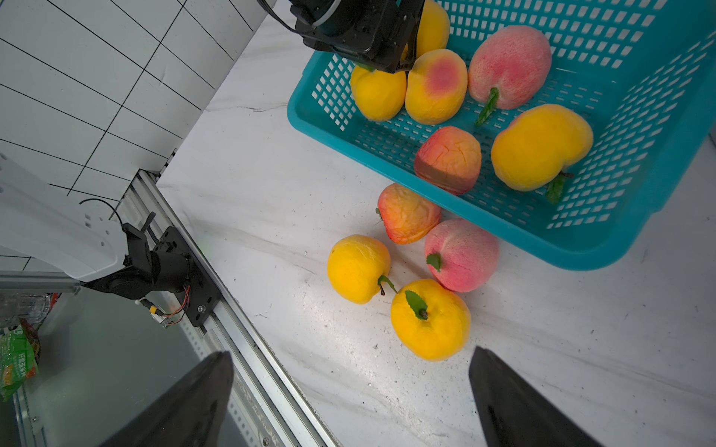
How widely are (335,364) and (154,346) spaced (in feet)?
1.177

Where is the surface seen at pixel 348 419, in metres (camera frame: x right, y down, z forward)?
(-0.001, 0.228, 0.312)

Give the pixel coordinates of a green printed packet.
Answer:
(16, 360)

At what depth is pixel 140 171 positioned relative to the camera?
0.600 m

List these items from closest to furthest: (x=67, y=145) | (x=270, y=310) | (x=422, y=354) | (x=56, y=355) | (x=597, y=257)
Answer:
(x=597, y=257), (x=422, y=354), (x=270, y=310), (x=67, y=145), (x=56, y=355)

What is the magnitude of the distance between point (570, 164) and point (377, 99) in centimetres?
21.8

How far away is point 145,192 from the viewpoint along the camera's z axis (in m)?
0.572

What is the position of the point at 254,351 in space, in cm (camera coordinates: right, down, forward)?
(-14.3, 18.1, 38.0)

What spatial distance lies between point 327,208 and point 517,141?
0.253 metres

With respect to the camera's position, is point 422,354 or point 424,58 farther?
point 424,58

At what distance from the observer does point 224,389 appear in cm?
9.3

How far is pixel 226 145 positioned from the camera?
510 millimetres

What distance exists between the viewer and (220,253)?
0.448m

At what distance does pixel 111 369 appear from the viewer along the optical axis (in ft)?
1.581

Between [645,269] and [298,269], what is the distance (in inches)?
15.62

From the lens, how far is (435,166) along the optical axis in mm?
282

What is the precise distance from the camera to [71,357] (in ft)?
1.754

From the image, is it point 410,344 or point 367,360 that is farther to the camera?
point 367,360
